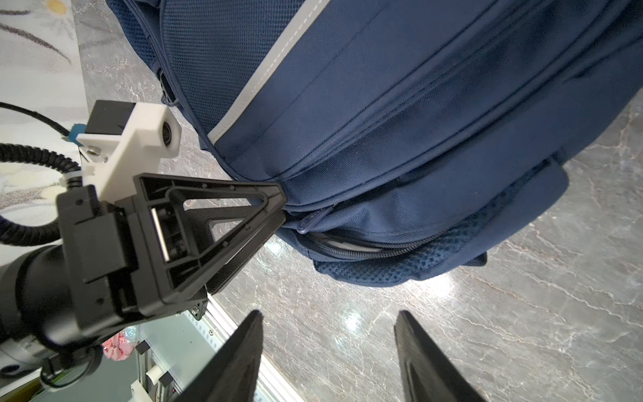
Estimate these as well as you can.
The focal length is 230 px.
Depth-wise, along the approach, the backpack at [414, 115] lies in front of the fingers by 52 mm.
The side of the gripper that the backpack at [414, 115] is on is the right.
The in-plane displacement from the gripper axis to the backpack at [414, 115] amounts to 43 mm to the right and 72 mm up.
